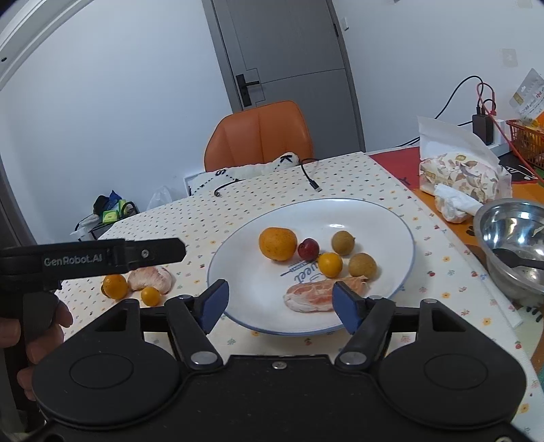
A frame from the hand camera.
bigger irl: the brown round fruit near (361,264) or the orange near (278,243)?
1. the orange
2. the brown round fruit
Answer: 1. the orange
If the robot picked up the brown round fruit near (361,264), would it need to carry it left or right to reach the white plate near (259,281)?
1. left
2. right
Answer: 1. left
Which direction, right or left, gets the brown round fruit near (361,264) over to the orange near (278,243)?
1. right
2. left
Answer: 2. left
